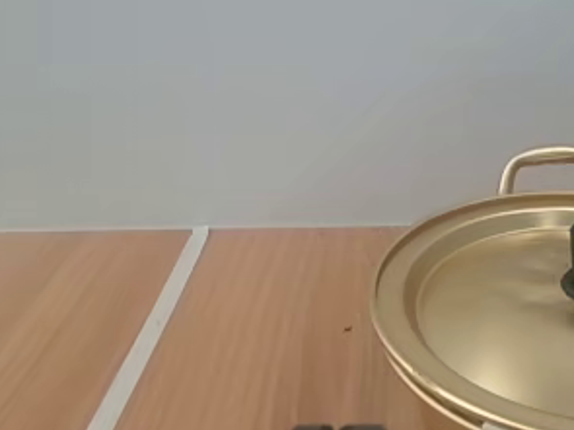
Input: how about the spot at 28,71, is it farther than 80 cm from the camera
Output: No.
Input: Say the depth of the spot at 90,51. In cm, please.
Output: Maybe 48.0 cm.
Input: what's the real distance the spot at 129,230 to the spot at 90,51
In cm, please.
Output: Around 11.8 cm.
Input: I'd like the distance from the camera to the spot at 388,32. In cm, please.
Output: 44.3 cm from the camera.
